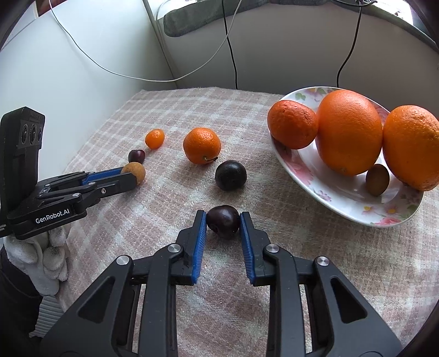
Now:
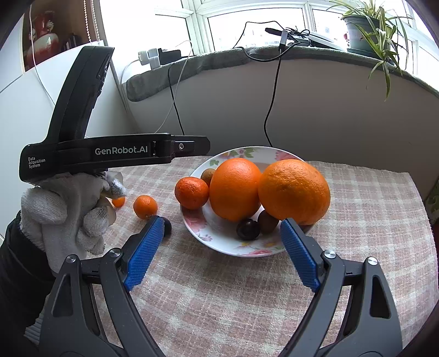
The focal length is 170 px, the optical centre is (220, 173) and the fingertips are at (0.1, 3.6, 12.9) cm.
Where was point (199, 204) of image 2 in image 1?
[308, 142]
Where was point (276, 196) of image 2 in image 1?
[423, 145]
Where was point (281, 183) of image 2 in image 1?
[428, 130]
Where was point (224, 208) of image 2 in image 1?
[344, 152]
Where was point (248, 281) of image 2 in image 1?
[357, 261]
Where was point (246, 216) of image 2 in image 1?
[367, 169]
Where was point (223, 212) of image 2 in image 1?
[340, 159]
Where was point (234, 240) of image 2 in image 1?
[353, 202]
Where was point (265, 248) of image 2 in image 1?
[390, 215]
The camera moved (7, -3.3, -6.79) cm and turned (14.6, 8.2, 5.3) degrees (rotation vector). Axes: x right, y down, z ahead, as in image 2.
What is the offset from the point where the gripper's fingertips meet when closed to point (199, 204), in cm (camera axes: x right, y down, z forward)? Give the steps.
Same point in image 1: (308, 142)
Lens distortion: too large to triangulate
Depth ≈ 18.7 cm
Right of the camera = (x − centre x) × depth / focal length = (199 − 220) × 18.7 / 170 = -2.3 cm
Down from the camera = (y − centre y) × depth / focal length = (204 − 173) × 18.7 / 170 = 3.4 cm
From the fingertips = (right, down, depth) − fingertips = (-2.3, 3.4, 18.7) − (0.1, 3.6, 12.9) = (-2.4, -0.2, 5.8) cm
Between the fingers? no
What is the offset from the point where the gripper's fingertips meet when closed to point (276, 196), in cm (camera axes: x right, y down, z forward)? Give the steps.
Same point in image 1: (423, 145)
Lens distortion: too large to triangulate
Depth ≈ 13.3 cm
Right of the camera ≈ 4.5 cm
Down from the camera ≈ 1.9 cm
From the fingertips = (right, down, depth) − fingertips = (4.5, 1.9, 13.3) − (0.1, 3.6, 12.9) = (4.4, -1.7, 0.4) cm
Between the fingers? maybe
